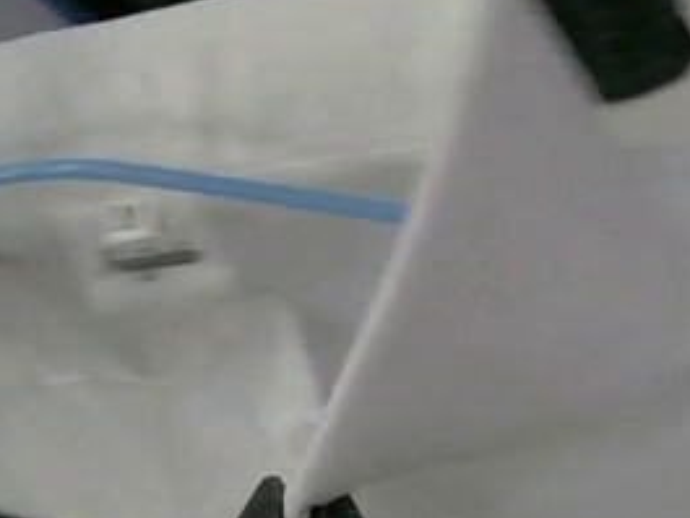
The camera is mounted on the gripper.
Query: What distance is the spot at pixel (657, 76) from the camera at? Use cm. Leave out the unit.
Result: 51.3
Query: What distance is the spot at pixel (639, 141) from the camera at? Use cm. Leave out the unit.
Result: 50.8
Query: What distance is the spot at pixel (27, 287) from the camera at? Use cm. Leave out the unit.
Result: 23.8
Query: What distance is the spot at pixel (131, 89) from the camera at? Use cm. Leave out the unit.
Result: 20.4
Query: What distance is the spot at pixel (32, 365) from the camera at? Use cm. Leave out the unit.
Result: 25.8
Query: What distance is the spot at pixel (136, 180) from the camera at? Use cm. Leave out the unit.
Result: 21.2
